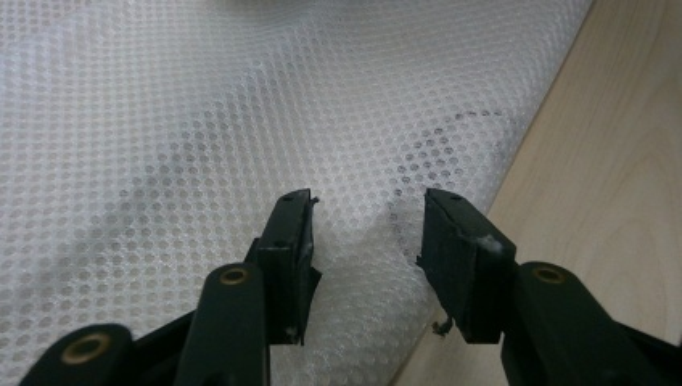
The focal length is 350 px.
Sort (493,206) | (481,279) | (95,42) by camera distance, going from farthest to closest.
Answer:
(95,42), (493,206), (481,279)

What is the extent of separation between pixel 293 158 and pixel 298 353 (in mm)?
72

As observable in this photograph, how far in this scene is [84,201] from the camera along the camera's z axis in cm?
12.6

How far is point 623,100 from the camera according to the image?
15.5 cm

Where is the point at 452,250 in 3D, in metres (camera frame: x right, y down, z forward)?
(0.026, 0.013, 0.080)

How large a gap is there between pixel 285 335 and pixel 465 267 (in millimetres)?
41

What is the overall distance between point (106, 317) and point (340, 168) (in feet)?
0.292

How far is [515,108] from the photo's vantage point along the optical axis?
0.494 feet

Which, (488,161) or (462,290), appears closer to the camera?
(462,290)

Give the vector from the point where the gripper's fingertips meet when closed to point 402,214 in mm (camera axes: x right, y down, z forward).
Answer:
(13, 1, 17)

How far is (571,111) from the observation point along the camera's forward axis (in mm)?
152

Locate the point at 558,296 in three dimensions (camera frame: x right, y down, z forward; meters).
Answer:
(0.039, 0.019, 0.062)

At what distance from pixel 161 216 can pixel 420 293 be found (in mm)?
95

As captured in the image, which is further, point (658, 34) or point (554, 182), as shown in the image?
point (658, 34)

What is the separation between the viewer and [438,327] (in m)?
0.114

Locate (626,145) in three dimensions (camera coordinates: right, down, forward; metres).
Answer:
(0.118, -0.020, 0.143)

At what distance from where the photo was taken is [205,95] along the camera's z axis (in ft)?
0.491

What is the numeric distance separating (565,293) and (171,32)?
0.616 ft

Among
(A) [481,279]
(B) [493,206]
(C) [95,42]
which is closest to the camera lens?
(A) [481,279]

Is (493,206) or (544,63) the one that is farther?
(544,63)

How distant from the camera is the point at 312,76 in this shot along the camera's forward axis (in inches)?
6.26

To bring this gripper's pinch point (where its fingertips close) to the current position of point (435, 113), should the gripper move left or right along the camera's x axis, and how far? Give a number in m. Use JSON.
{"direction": "right", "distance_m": 0.031}

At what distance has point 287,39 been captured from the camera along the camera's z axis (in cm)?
16.6

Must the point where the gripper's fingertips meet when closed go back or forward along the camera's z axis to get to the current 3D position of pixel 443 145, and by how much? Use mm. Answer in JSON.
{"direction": "forward", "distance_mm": 29}

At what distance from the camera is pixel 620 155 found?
14.0 cm

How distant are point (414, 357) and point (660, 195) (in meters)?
0.113

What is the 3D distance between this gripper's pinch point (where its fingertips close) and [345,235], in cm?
1.7
